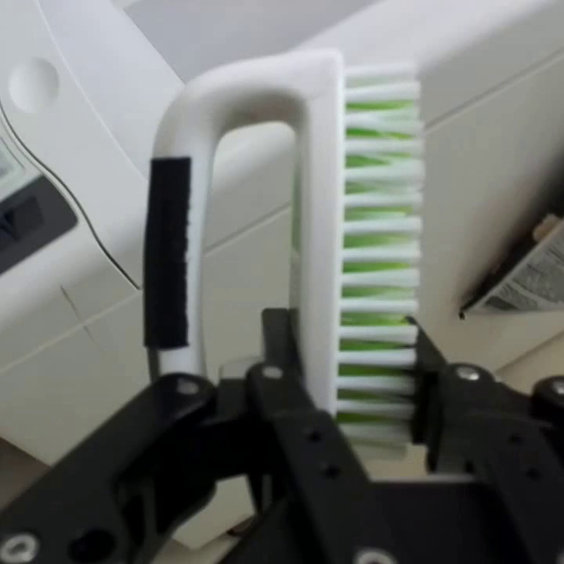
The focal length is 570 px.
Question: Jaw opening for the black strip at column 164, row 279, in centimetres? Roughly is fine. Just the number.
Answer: 1

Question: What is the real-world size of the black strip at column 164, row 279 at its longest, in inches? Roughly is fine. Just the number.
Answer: 2

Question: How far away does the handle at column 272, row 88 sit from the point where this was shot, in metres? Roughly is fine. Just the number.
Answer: 0.14

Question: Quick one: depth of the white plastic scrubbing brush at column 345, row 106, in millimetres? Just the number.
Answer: 138

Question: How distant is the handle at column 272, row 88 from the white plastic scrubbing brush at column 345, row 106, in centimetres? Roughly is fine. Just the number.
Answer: 2

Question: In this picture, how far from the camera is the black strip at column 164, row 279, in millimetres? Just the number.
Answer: 141

